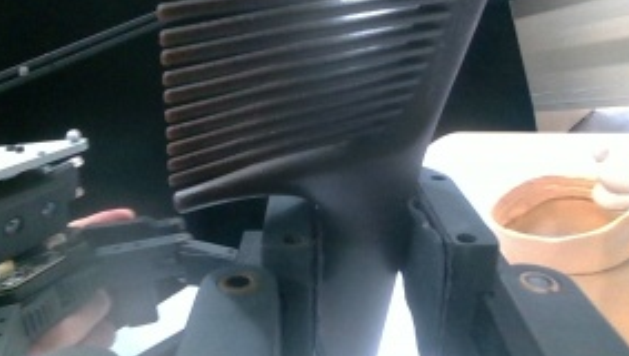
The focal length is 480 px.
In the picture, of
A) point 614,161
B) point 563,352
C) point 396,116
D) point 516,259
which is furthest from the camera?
point 516,259

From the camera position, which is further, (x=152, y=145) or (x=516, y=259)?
(x=152, y=145)

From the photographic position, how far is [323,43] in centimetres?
7.2

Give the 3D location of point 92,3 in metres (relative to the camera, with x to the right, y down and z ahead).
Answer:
(-0.538, -0.423, 1.161)

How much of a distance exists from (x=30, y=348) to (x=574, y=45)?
1.669m

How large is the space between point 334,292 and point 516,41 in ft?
4.453

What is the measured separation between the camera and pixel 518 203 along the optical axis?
27.9cm

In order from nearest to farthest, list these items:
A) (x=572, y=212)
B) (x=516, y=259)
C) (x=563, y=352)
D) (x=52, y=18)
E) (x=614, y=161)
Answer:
(x=563, y=352)
(x=614, y=161)
(x=516, y=259)
(x=572, y=212)
(x=52, y=18)

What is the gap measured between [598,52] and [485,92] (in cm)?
48.5

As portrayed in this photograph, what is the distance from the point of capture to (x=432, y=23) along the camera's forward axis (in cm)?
7.3

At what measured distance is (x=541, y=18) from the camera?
1539 mm

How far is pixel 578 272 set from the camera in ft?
0.712

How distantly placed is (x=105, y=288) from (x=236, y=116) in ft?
0.658

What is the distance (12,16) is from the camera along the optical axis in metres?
1.099

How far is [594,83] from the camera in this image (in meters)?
1.508

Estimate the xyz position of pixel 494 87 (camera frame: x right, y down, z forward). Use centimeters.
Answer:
(47.2, -23.6, 126.1)

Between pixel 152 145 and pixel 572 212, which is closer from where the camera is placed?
pixel 572 212

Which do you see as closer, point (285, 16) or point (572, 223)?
point (285, 16)

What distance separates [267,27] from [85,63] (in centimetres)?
126.5

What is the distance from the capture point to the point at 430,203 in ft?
0.280

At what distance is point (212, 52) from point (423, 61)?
33mm

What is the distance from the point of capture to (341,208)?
8.6 cm

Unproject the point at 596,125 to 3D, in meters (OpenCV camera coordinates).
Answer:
(1.058, -0.196, 1.799)
